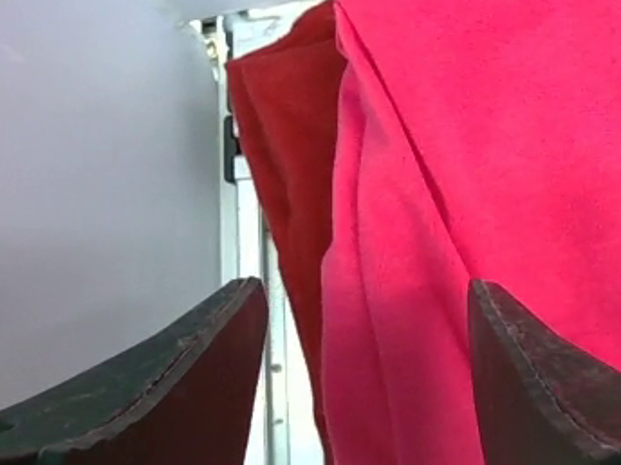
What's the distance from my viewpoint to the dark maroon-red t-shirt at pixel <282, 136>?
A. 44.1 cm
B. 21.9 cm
B. 21.9 cm

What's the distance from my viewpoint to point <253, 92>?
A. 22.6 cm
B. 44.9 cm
A. 22.6 cm

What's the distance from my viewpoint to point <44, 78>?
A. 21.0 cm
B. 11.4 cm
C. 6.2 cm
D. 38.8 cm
A. 21.0 cm

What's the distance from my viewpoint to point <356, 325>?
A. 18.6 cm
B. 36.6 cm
A. 18.6 cm

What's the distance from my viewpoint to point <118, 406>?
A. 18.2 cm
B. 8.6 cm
B. 8.6 cm

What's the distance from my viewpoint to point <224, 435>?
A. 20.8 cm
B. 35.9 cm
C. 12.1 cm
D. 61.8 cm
C. 12.1 cm

